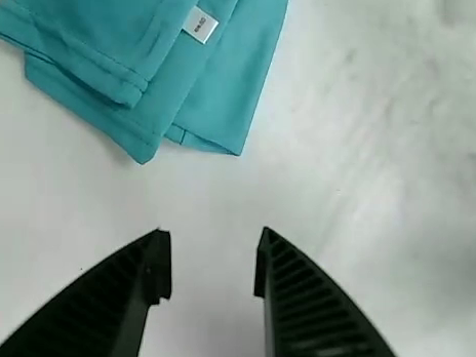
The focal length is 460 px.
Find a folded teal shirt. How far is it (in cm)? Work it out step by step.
Position in the image: (152, 26)
Edge pixels: (20, 48), (275, 48)
Size in the image = 275 - 20 = 255 px
True size ≈ 14.5 cm
Depth = focal length * true size / size in the image = 460 * 14.5 / 255 = 26.2 cm
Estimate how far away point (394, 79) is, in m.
0.246
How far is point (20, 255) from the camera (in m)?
0.287
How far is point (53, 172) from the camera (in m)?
0.282
